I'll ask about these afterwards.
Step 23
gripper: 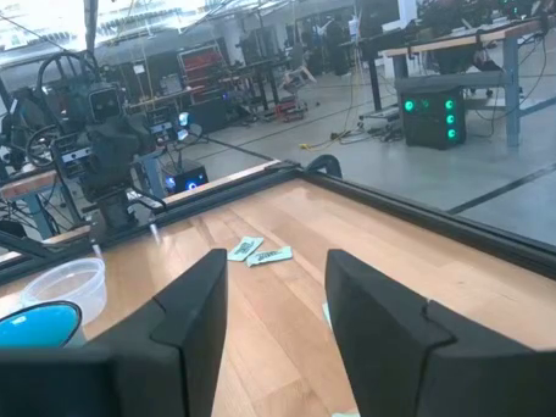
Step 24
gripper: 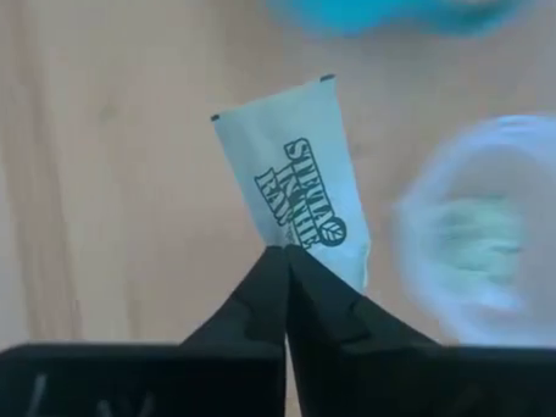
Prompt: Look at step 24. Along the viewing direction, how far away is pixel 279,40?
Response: 0.21 meters

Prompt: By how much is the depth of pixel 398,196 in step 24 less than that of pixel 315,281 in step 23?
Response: 0.24 meters

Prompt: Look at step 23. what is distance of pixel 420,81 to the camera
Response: 3.72 meters

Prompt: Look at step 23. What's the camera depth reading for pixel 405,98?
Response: 3.70 meters

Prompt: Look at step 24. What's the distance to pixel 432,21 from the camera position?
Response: 0.23 meters

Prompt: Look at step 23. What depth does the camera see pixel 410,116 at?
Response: 3.73 meters

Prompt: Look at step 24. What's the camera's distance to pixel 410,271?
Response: 0.21 meters

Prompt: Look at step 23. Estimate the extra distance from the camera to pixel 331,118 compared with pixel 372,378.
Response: 4.65 meters

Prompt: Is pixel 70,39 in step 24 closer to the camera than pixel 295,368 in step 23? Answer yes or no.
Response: yes

